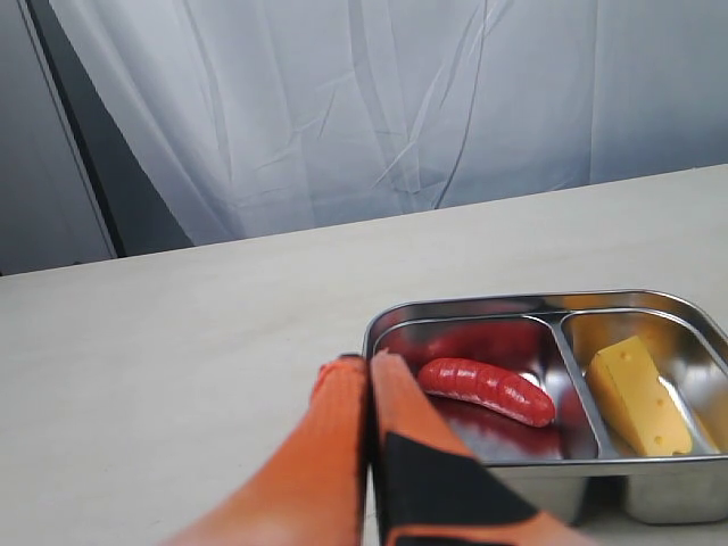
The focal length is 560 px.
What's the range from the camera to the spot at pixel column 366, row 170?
approx. 781 millimeters

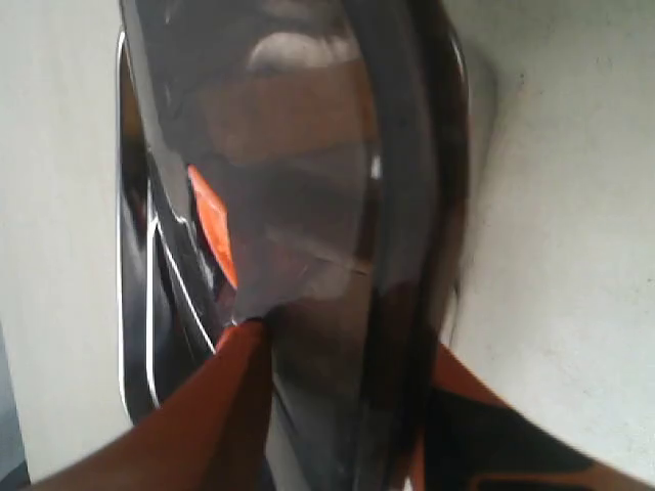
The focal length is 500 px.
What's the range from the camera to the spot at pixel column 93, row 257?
approx. 369 millimeters

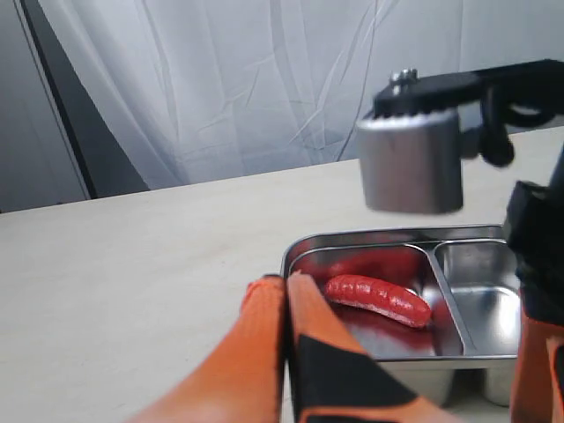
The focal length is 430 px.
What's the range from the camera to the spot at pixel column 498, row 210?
approx. 534 millimeters

